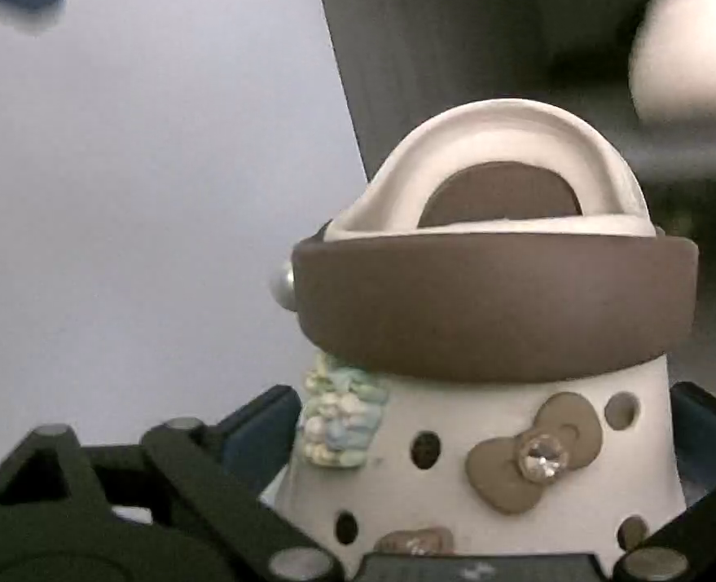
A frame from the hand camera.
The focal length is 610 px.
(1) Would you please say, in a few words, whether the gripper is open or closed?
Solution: Open, jaws apart
(2) Check if the point at 168,530 is closer to camera than the point at 651,454. Answer yes or no.
Solution: Yes.
(3) distance from camera to the point at 469,425?
Solution: 9.2 centimeters.
(4) If I'm looking through this camera, how far away is the point at 611,375?
Solution: 9.2 centimeters.
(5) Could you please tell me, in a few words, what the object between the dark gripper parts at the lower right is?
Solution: A cream and brown clog
(6) How far is the charm-covered clog near 495,360 from where the picture was taken?
Solution: 8.8 centimeters.
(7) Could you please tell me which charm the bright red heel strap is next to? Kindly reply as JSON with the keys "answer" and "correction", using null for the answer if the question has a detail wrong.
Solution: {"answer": null, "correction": "The strap is brown, not bright red."}
